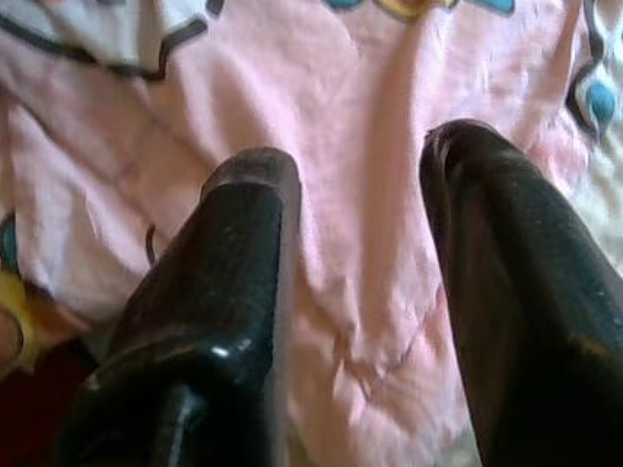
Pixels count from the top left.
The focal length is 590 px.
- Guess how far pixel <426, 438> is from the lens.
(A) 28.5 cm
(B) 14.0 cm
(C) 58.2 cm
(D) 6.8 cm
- (A) 28.5 cm
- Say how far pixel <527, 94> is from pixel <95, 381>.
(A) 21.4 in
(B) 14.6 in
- (B) 14.6 in
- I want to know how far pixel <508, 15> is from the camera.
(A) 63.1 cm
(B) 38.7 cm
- (B) 38.7 cm
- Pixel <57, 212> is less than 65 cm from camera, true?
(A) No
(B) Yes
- (B) Yes
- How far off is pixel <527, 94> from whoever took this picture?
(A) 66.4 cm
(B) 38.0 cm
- (B) 38.0 cm
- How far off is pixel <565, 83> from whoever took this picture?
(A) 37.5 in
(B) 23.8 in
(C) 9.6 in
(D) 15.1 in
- (D) 15.1 in
